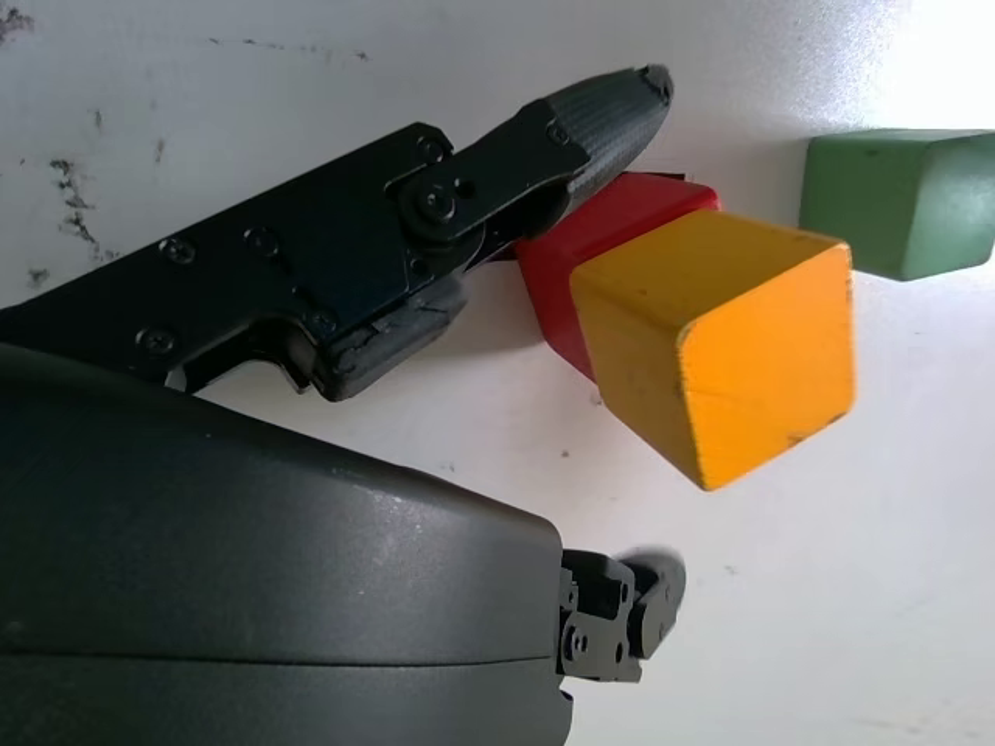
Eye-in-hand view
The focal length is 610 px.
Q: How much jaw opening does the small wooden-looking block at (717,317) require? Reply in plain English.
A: The estimated width of the small wooden-looking block at (717,317) is 6.3 cm.
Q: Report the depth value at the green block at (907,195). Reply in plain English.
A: The distance between the lens and the green block at (907,195) is 19.3 cm.
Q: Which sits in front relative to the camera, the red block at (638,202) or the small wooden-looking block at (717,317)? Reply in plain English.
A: Of the red block at (638,202) and the small wooden-looking block at (717,317), the camera is closer to the small wooden-looking block.
